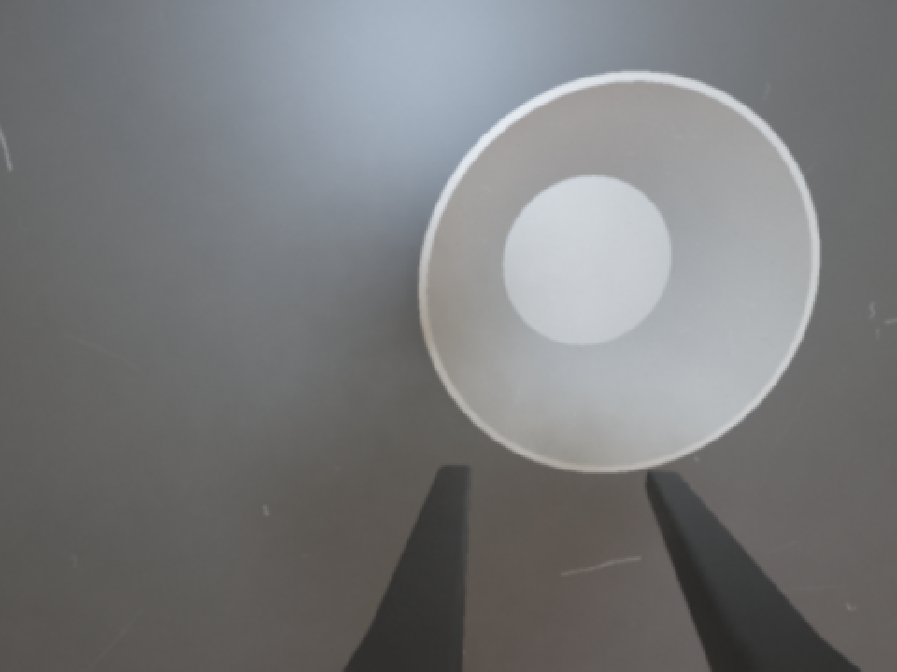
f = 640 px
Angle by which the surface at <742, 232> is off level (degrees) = 57 deg
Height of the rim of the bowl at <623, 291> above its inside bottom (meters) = 0.044 meters
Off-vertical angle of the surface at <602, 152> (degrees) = 34 deg
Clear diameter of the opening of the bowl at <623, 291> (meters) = 0.120 meters
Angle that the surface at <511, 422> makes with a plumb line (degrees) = 30 deg
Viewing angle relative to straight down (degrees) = 17 deg
